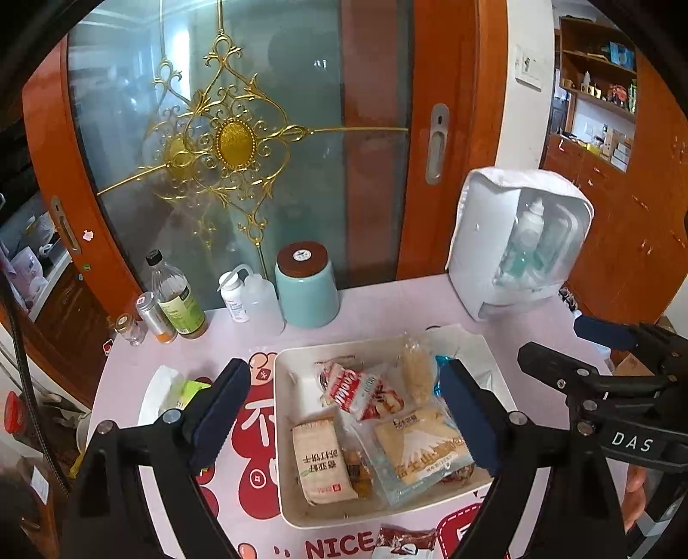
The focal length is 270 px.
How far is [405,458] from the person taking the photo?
270mm

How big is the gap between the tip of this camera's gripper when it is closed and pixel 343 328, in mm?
372

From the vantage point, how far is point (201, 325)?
19.00 inches

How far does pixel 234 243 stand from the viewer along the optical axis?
19.41 inches

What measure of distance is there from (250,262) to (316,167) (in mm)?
236

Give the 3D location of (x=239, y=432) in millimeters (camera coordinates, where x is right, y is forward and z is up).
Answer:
(-162, 352, -222)

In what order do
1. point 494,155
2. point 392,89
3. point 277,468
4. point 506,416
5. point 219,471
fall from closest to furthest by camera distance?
point 506,416 → point 277,468 → point 219,471 → point 392,89 → point 494,155

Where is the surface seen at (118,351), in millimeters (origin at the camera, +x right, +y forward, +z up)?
(-534, 449, -142)

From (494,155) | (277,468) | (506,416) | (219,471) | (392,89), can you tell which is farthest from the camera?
(494,155)

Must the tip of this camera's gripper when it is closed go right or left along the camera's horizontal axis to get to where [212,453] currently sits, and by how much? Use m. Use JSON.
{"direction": "left", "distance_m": 0.043}

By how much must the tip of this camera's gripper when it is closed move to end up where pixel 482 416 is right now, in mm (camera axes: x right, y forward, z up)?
(47, -59, -6)

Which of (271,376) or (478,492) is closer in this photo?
(478,492)

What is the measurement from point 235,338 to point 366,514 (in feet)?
1.284

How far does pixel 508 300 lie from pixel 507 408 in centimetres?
21.4

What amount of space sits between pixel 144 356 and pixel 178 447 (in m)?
0.555

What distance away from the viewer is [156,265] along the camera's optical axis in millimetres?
371

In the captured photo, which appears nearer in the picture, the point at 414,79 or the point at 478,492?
the point at 478,492

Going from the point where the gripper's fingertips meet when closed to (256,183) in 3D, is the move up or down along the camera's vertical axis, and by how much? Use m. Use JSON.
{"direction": "up", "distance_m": 0.221}

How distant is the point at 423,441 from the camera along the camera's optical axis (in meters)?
0.290

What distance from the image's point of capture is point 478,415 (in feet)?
0.243

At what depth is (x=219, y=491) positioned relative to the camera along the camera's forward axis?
27.8 cm

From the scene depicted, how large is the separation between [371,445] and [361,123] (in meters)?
0.487

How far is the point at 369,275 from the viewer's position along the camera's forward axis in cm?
62.9

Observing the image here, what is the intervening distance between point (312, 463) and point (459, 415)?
0.265m

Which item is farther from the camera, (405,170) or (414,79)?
(405,170)

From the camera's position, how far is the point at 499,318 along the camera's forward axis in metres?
0.496

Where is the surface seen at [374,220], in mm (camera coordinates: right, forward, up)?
(67, 530, 147)
